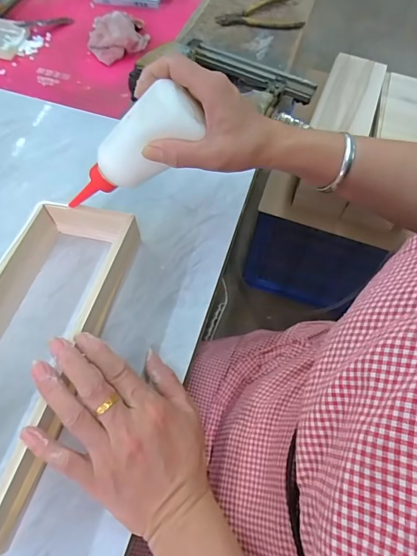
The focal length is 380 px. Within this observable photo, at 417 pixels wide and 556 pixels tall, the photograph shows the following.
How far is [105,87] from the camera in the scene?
566mm

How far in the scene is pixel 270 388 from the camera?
38.5 centimetres

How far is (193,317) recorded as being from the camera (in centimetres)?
40.2

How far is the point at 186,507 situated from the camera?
1.009 ft

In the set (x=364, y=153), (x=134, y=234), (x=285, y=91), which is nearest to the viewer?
(x=364, y=153)

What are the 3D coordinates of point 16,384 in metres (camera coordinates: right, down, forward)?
(-0.179, 0.096, 0.375)

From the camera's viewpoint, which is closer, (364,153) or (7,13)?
(364,153)

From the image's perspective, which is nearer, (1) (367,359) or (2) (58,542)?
(1) (367,359)

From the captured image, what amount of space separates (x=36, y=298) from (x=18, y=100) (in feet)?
1.019

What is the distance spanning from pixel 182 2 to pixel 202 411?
0.715 metres

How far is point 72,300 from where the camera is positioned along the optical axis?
0.406 metres

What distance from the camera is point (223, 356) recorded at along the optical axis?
0.484 metres

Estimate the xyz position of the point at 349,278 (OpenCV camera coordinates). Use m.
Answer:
(0.339, -0.005, 0.911)

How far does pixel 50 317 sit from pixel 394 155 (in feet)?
1.212

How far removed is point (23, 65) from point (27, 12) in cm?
16.2

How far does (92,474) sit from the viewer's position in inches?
11.92

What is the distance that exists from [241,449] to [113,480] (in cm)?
11.3

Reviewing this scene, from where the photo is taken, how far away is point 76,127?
502mm

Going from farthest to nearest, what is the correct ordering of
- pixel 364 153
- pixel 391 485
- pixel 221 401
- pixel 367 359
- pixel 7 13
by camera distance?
pixel 7 13
pixel 221 401
pixel 364 153
pixel 367 359
pixel 391 485

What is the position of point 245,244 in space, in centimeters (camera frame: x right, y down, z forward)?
(11.1, -10.4, 111.7)

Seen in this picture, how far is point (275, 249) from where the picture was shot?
952 mm

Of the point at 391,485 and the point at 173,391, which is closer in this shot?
the point at 391,485

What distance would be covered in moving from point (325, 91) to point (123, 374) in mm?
665
